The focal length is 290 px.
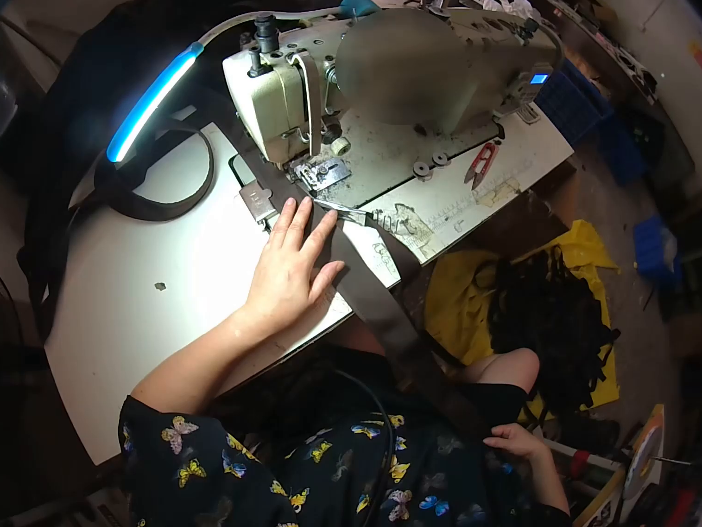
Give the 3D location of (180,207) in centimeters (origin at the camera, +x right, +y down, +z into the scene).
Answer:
(-23.7, -8.0, 34.3)

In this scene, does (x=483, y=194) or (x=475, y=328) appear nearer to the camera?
(x=483, y=194)

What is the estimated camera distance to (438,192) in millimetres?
418

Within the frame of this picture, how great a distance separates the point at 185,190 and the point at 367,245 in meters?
0.318

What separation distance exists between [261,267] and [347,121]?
0.272 metres

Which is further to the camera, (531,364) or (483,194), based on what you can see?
(531,364)

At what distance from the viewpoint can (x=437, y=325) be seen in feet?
3.618

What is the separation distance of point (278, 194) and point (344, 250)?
12.1cm

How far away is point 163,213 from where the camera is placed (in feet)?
1.120

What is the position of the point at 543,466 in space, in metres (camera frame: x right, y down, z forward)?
(0.363, 0.372, 0.341)

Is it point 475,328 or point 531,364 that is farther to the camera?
point 475,328

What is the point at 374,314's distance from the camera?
358 millimetres

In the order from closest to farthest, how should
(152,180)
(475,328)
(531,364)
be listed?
1. (152,180)
2. (531,364)
3. (475,328)

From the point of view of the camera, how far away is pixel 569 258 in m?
1.235

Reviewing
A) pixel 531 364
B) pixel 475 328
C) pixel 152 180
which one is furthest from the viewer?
pixel 475 328

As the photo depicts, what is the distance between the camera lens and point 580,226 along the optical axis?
127.4cm

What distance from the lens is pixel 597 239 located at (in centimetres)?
129.2

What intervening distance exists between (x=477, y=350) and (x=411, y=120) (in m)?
0.960

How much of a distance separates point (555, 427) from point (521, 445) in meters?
1.068

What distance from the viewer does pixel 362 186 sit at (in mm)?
409

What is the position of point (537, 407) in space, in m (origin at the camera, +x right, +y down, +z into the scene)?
(0.899, 0.674, 1.028)

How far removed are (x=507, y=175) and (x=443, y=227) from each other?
18.7cm

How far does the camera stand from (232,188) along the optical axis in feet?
1.278
